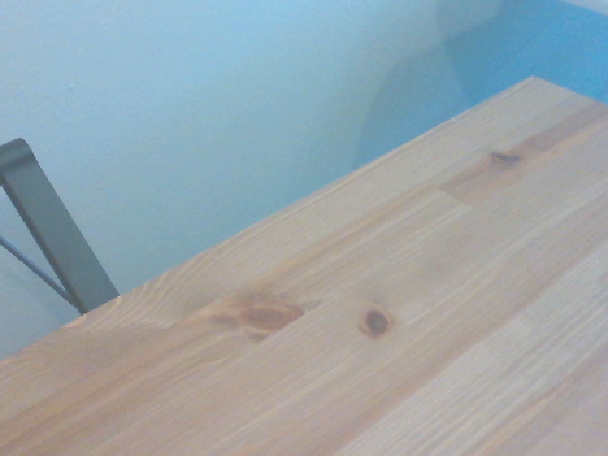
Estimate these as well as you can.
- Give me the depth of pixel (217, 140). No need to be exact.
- 81 centimeters
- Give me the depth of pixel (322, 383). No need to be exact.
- 41 centimeters
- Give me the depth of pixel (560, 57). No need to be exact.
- 117 centimeters
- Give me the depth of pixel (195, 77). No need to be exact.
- 74 centimeters
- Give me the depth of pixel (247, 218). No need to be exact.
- 91 centimeters
